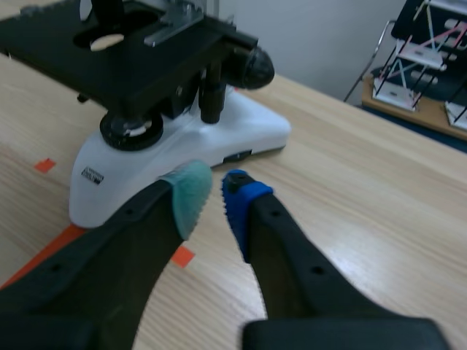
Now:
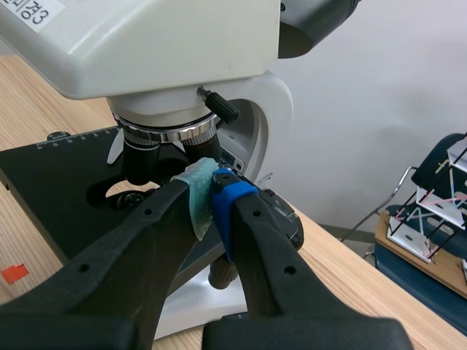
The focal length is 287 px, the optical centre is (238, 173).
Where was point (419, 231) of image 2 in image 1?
[401, 85]
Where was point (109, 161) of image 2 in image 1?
[82, 18]
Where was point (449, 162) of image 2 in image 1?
[425, 3]
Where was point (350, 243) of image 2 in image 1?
hidden
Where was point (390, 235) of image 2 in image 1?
[375, 95]
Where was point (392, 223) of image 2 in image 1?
[377, 84]
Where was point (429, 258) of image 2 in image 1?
[413, 107]
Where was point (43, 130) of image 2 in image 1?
hidden
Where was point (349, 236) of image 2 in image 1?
hidden
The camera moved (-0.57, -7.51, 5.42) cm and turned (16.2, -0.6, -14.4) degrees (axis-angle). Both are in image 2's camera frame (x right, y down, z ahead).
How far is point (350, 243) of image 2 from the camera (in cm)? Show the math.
In image 1: hidden, so can't triangulate
Depth: about 152.3 cm
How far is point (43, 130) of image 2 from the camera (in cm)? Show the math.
In image 1: hidden, so can't triangulate
Depth: about 48.5 cm
